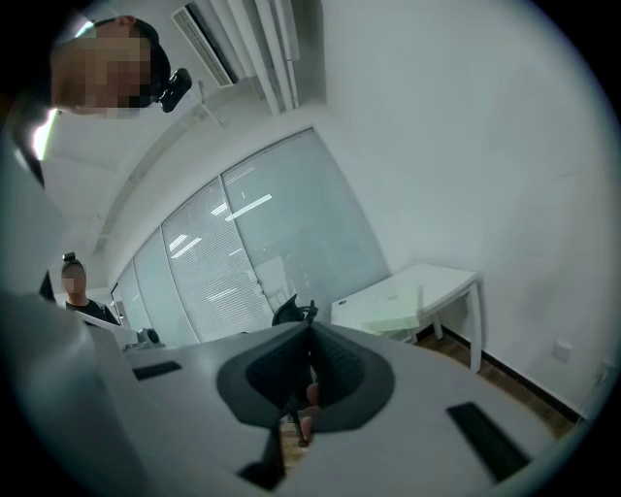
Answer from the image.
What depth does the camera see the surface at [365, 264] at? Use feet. 4
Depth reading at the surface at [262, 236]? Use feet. 4
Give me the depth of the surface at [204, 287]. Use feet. 4
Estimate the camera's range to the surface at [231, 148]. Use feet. 4
